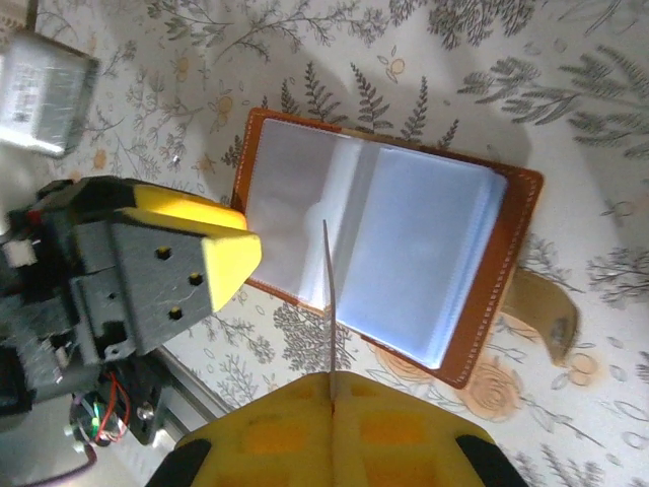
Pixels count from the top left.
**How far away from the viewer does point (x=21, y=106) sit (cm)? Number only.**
14.1

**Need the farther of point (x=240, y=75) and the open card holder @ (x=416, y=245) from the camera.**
point (x=240, y=75)

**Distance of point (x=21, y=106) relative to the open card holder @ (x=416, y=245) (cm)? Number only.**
16.7

